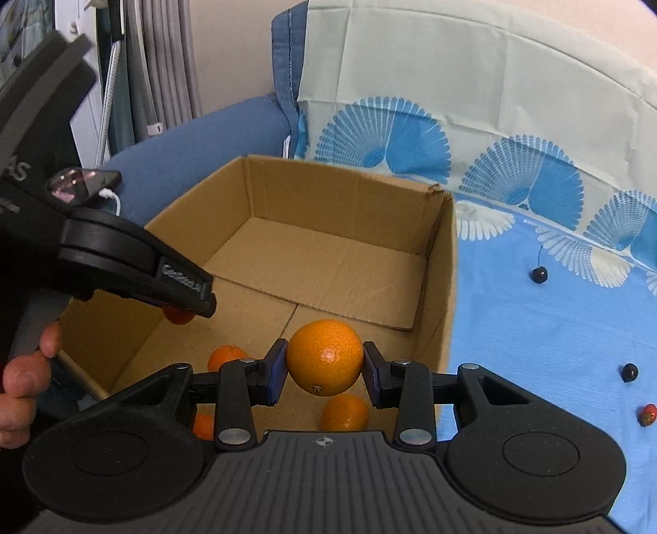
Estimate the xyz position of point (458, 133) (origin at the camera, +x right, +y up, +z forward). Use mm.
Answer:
(243, 260, 485)

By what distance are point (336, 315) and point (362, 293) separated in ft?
0.137

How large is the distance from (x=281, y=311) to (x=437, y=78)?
48.5 centimetres

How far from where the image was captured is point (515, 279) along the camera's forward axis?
15.50 inches

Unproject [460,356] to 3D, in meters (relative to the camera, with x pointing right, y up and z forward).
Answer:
(0.149, -0.090, 0.311)

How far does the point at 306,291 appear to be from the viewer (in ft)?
1.148

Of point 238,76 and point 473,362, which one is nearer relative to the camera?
point 473,362

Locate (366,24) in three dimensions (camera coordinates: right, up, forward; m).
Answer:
(0.077, 0.479, 0.440)

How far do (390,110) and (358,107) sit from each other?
0.205 feet

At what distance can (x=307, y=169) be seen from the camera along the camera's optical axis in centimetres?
37.5

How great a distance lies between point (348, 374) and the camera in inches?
4.66

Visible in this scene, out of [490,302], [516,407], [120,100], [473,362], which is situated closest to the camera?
[516,407]

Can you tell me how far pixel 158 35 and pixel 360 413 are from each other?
1009 mm

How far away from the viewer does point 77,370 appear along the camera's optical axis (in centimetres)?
15.0

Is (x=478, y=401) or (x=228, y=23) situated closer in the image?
(x=478, y=401)

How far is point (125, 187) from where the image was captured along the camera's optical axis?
295 millimetres

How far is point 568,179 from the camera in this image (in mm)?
434

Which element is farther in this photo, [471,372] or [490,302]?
[490,302]

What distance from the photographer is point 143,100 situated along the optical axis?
604 millimetres

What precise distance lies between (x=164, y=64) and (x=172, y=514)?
1.017 metres

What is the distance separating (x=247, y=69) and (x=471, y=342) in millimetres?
901

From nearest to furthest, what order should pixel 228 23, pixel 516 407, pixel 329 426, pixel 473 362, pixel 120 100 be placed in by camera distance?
pixel 516 407
pixel 329 426
pixel 473 362
pixel 120 100
pixel 228 23

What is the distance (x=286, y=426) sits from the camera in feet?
0.769
